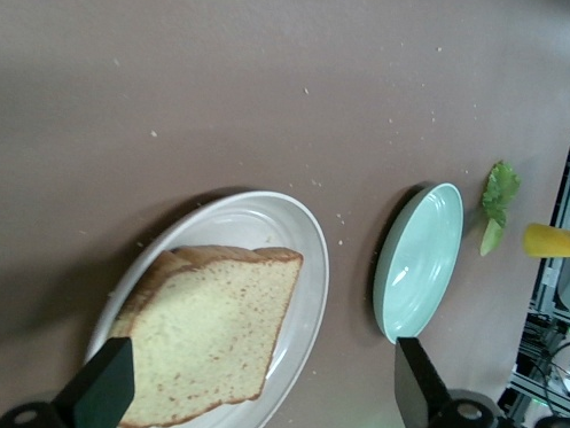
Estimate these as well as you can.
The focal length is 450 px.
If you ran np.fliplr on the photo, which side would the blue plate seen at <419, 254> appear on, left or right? left
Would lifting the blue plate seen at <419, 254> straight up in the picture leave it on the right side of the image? yes
